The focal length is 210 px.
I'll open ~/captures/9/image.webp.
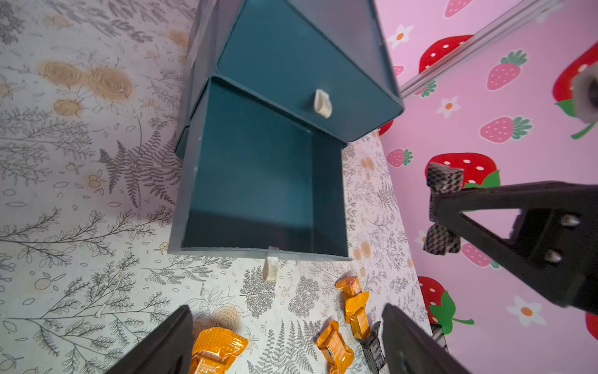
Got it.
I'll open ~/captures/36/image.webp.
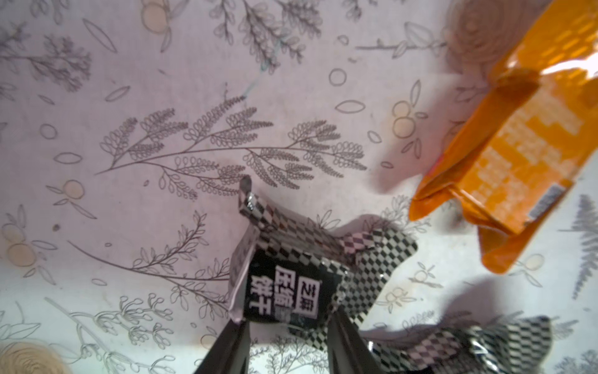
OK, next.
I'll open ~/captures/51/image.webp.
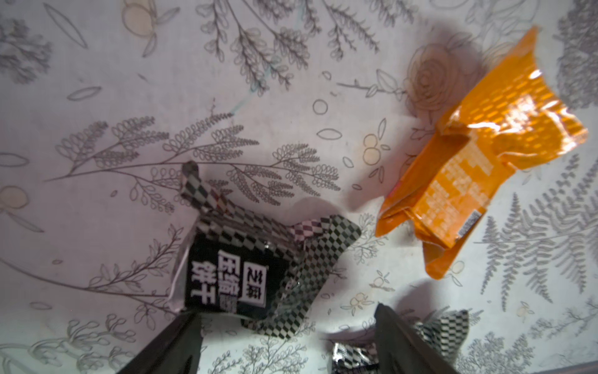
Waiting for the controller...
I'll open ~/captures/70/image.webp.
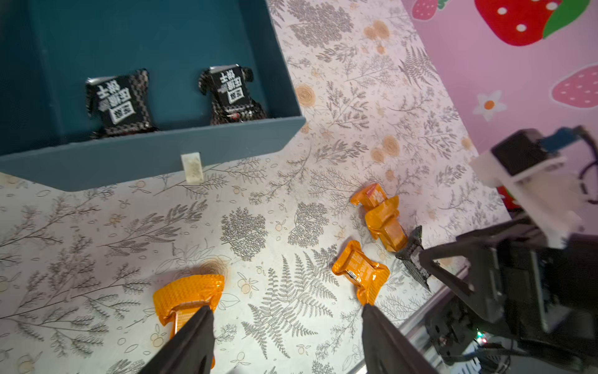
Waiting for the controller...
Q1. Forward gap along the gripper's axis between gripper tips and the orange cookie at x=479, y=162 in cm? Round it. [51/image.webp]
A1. 2

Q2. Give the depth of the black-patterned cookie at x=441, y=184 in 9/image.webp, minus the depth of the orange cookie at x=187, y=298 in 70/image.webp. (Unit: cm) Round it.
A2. -5

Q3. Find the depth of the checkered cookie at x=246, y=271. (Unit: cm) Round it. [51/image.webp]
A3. 7

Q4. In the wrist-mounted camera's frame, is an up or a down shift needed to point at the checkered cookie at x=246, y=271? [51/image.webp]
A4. up

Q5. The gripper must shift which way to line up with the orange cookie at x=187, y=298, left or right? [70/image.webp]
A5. left

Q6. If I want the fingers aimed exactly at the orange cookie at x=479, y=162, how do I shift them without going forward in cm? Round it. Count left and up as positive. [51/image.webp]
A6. (-8, 6)

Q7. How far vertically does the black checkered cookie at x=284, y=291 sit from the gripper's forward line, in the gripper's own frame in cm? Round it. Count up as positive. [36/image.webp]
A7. 3

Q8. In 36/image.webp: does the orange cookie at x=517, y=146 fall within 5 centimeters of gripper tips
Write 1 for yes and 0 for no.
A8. 0

